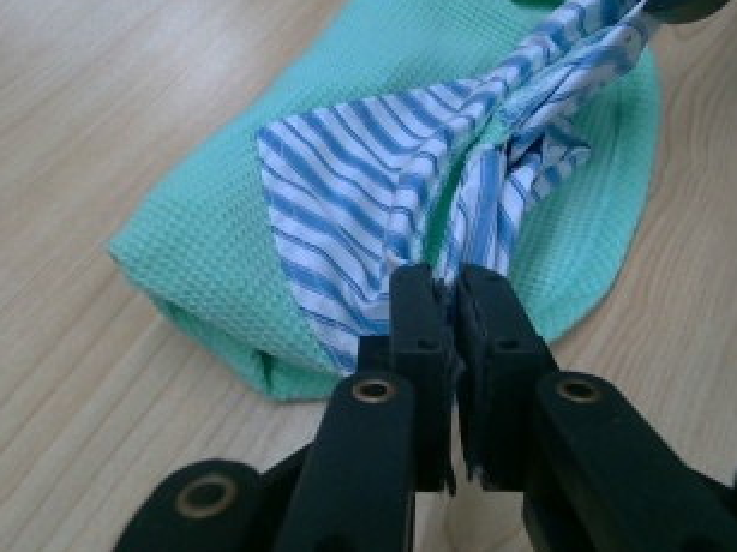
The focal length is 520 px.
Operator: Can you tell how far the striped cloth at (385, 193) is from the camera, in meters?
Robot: 0.155 meters
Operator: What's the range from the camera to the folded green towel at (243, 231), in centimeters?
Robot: 12.9 centimeters
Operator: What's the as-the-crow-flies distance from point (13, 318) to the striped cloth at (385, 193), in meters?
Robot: 0.124 meters
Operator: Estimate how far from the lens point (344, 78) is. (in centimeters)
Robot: 17.2 centimeters
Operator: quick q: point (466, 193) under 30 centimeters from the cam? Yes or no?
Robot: yes
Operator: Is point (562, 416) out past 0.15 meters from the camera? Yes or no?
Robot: no
